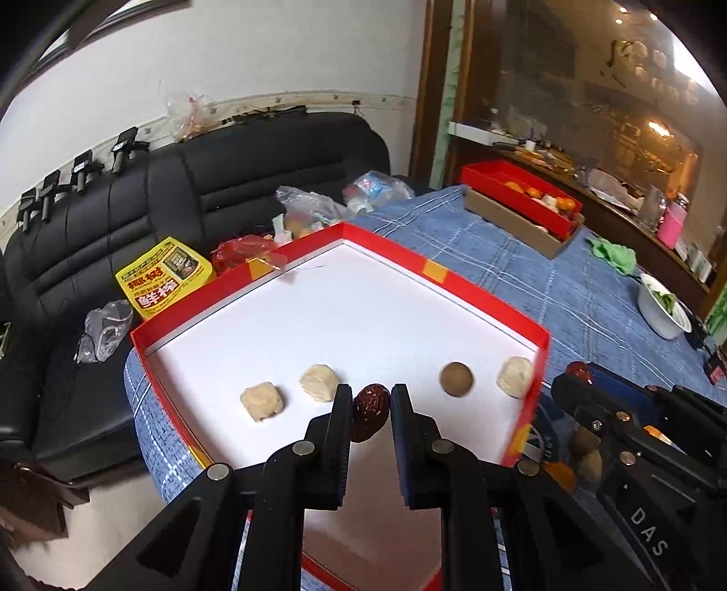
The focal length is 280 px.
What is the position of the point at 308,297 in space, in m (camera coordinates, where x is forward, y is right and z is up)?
(0.257, -0.054, 0.023)

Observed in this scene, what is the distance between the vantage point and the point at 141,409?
16.3 cm

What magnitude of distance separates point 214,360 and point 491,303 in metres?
0.255

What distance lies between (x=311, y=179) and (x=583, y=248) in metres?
0.999

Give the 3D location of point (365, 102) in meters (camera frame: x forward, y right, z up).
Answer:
(1.142, -0.001, 1.156)

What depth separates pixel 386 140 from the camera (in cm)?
134.0

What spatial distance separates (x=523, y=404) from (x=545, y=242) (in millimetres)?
330

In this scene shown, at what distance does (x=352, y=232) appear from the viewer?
1.055 feet

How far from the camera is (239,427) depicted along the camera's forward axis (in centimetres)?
16.0

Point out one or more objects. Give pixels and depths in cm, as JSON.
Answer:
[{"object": "round brown fruit", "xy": [457, 378], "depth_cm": 18.7}, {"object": "dark red date", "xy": [370, 412], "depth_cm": 12.3}, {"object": "red-rimmed tray", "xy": [455, 291], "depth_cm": 27.9}]

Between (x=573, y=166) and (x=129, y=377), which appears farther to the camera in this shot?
(x=573, y=166)

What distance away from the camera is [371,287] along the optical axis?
28.0cm

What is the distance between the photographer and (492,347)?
24.2cm

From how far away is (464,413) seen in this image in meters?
0.189

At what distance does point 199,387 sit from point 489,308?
0.267 m

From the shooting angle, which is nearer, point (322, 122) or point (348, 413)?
point (348, 413)

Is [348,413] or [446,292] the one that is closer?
[348,413]

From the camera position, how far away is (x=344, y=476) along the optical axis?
0.073m
